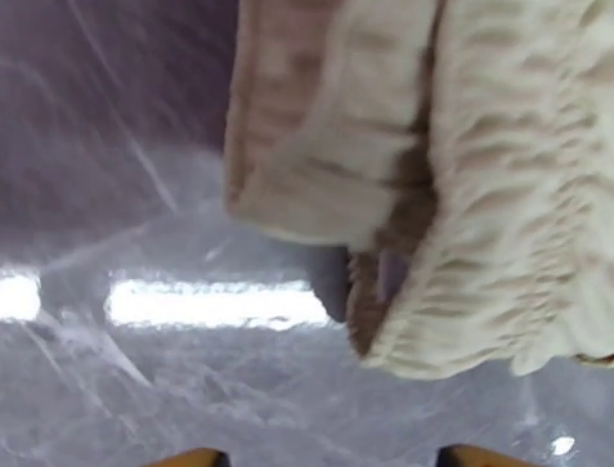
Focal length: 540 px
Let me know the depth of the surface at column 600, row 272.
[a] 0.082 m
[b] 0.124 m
[b] 0.124 m
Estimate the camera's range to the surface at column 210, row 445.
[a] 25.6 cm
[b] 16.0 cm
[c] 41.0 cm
[b] 16.0 cm
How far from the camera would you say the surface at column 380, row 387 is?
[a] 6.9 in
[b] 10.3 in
[a] 6.9 in
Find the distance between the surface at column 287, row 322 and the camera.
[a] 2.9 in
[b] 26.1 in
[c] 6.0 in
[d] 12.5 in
[c] 6.0 in
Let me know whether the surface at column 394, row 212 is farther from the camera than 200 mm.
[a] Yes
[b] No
[b] No
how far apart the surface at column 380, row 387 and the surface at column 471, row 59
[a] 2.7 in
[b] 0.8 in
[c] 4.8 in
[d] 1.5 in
[c] 4.8 in
